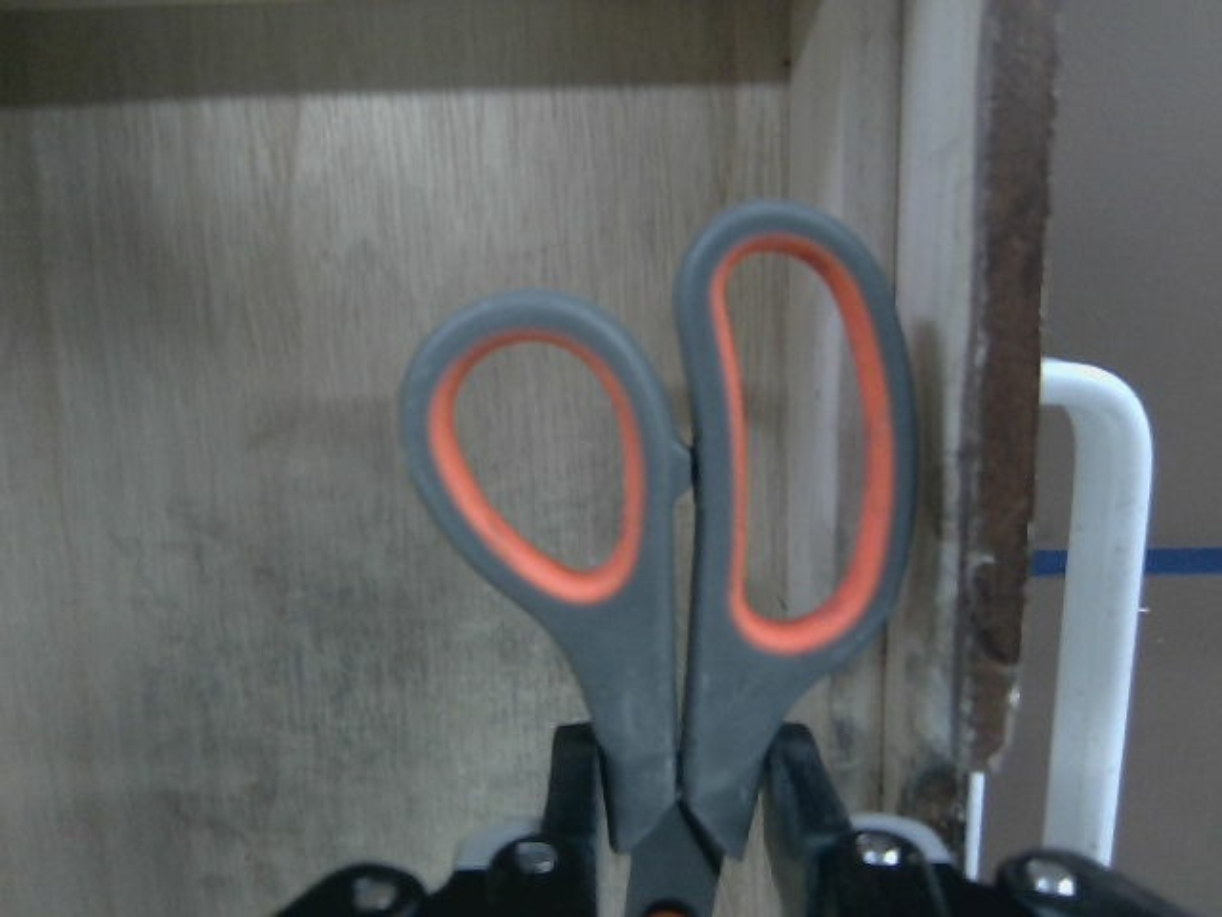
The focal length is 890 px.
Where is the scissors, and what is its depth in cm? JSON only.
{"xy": [680, 774], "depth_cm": 14.5}
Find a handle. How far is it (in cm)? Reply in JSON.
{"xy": [753, 660], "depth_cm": 14.1}
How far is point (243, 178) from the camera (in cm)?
17.8
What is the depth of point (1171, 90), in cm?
28.3
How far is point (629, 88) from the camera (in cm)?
17.7
